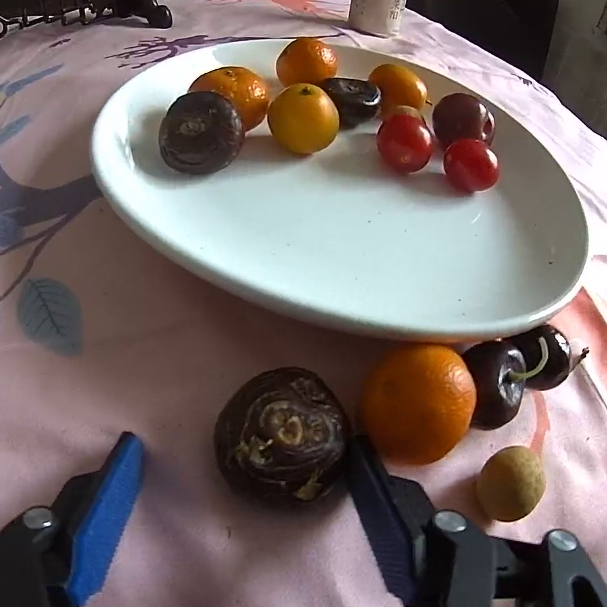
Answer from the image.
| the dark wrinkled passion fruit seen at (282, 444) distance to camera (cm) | 10.4 |
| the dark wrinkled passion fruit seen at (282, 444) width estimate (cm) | 3.8 |
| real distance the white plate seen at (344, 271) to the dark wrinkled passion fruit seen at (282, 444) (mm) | 78 |
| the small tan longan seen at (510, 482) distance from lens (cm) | 9.9 |
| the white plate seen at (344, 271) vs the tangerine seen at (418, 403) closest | tangerine |
